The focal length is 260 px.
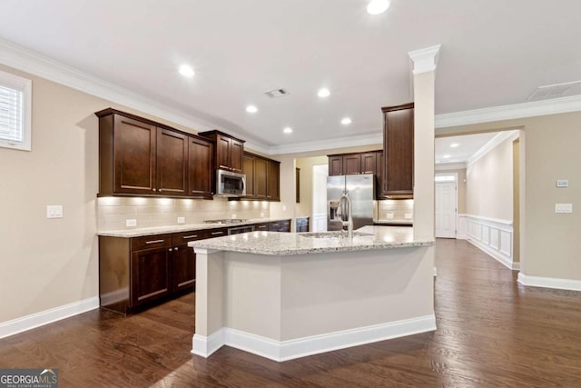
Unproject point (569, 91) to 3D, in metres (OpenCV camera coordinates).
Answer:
(3.74, -1.38, 3.50)

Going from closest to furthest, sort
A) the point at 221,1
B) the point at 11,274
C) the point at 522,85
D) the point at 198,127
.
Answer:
the point at 221,1
the point at 11,274
the point at 522,85
the point at 198,127

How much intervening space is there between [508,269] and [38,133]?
7.36 m

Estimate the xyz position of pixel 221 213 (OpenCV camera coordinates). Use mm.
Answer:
(-1356, 377, 5160)

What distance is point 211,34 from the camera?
2.30 m

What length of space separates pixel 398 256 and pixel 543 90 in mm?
3217

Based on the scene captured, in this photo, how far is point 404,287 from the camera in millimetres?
2426

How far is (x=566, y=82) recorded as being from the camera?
10.6 feet

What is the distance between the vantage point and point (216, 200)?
16.5ft

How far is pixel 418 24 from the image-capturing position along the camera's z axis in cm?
214

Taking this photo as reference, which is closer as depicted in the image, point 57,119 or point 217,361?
point 217,361

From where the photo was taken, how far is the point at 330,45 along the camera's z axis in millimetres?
2455

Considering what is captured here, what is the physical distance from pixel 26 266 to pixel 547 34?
534cm

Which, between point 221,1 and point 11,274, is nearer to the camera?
point 221,1

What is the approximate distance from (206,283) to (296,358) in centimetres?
94

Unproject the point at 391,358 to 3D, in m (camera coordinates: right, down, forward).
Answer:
(0.80, 1.30, 2.07)

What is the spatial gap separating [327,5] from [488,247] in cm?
704

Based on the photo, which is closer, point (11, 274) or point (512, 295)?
point (11, 274)

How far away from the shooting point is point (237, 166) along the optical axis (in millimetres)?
5074

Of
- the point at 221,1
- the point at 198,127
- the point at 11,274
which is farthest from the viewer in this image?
the point at 198,127

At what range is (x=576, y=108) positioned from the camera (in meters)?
3.77

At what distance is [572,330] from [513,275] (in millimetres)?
2210

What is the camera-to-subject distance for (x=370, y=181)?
17.3ft
